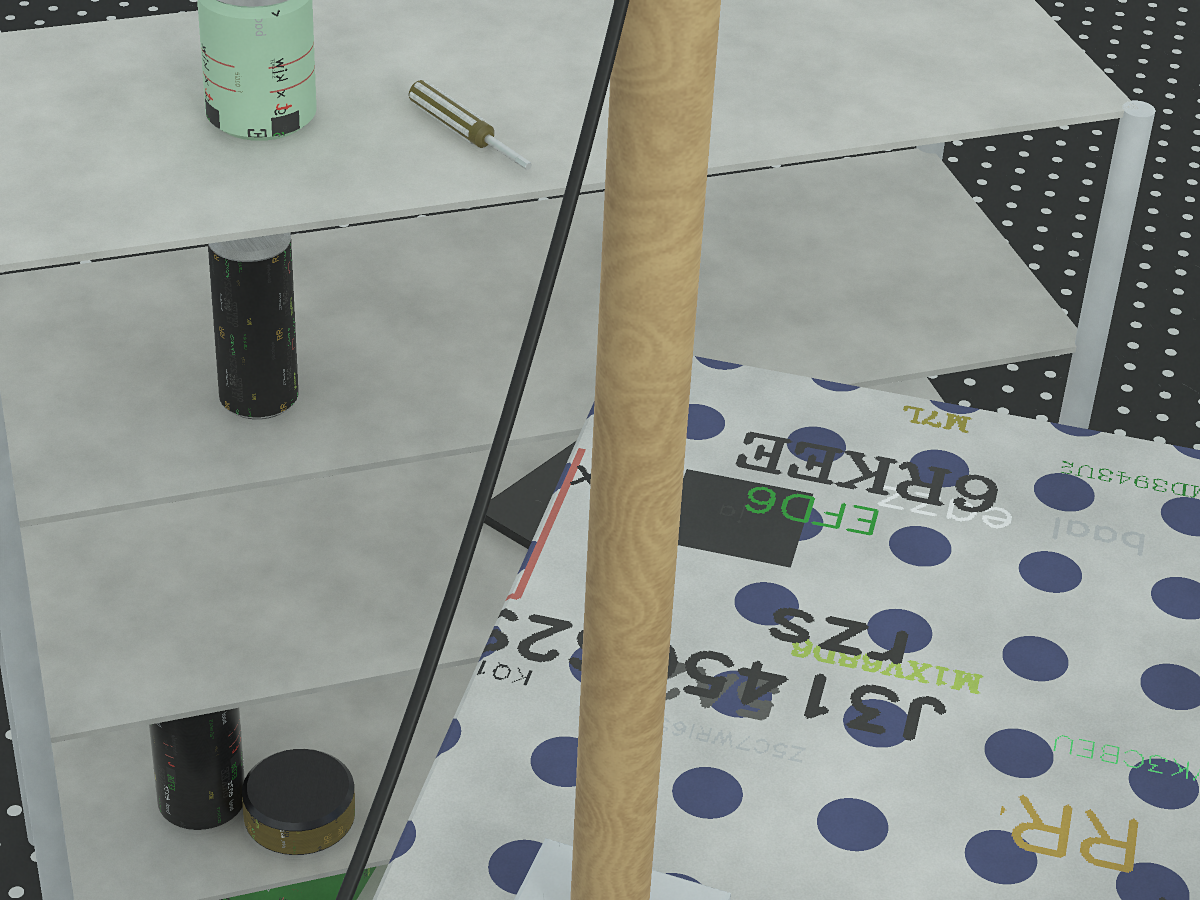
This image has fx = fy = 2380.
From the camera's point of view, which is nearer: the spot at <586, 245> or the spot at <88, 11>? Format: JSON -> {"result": "spot at <586, 245>"}
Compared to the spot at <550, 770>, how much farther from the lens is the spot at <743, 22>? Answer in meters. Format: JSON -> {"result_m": 0.74}
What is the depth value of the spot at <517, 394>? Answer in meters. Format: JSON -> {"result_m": 0.56}
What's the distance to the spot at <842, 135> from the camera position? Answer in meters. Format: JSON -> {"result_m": 1.53}
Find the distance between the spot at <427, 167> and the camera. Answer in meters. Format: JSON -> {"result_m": 1.48}
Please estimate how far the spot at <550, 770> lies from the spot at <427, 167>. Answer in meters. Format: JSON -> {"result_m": 0.66}
